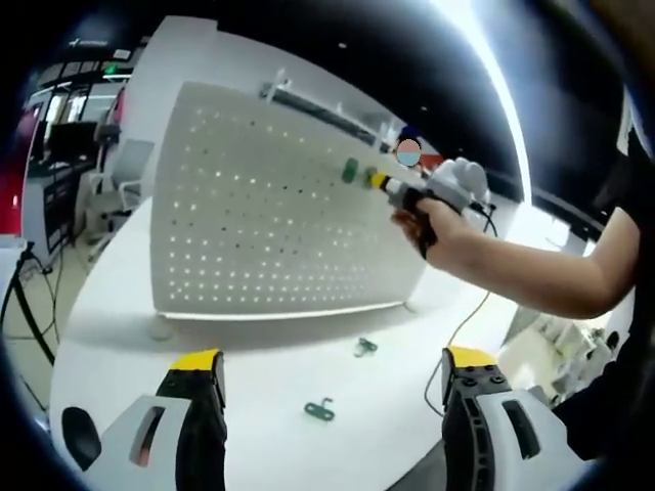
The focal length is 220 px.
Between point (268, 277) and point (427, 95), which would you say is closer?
point (268, 277)

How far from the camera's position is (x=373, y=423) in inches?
9.86

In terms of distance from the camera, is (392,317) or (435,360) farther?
(392,317)

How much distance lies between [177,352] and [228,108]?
355 mm

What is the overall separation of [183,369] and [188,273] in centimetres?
26.4

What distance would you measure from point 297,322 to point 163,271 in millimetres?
282

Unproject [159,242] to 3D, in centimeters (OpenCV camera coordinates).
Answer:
(-24.6, -1.1, 24.1)

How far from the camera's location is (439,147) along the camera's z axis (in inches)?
145.49

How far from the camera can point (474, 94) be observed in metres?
1.755

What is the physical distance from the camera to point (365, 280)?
518 mm

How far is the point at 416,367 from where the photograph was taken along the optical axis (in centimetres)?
40.2

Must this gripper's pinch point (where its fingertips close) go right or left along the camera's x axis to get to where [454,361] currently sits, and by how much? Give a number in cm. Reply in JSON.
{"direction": "right", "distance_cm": 6.3}

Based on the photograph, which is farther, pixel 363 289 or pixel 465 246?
pixel 363 289

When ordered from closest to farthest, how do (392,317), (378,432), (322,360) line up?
1. (378,432)
2. (322,360)
3. (392,317)

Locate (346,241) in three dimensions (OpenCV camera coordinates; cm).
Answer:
(3.1, -1.7, 42.6)

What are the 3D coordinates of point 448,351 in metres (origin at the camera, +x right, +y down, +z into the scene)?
(0.063, 0.053, 0.094)

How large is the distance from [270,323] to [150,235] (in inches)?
10.79

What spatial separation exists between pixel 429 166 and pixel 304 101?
266.7 centimetres

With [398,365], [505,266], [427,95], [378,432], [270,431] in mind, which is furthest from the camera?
[427,95]

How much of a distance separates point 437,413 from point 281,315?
1.233ft

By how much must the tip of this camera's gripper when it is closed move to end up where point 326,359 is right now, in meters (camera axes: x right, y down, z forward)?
(-0.004, 0.149, 0.239)

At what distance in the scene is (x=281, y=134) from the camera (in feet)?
0.882

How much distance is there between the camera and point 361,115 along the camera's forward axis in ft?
9.315

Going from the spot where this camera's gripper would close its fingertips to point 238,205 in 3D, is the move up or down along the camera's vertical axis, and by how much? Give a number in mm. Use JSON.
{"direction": "up", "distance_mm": 116}

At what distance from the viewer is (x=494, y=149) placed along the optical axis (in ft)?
9.019

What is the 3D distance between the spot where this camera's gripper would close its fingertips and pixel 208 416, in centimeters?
8.4

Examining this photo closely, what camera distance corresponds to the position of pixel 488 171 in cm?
359.5
